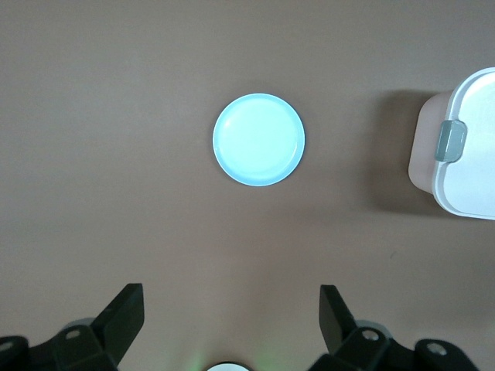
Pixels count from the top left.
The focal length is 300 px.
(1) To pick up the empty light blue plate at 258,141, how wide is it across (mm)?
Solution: 185
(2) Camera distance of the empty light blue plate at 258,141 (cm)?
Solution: 61
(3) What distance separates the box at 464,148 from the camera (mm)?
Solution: 469
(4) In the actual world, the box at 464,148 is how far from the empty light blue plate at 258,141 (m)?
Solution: 0.35
